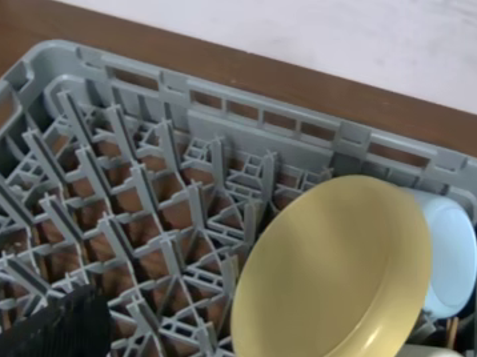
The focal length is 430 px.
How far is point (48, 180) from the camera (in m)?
0.44
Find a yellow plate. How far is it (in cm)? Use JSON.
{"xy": [332, 287], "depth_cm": 29.5}
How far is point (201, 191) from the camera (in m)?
0.43
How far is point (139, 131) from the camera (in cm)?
49.9
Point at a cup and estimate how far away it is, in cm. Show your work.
Position in the image: (448, 219)
Opposite edges: (438, 194), (455, 313)
Apparent size = √((455 − 438)² + (313 − 194)²) = 120 px
True size ≈ 9.6 cm
Distance from the camera = focal length × true size / apparent size = 430 × 9.6 / 120 = 34.4 cm
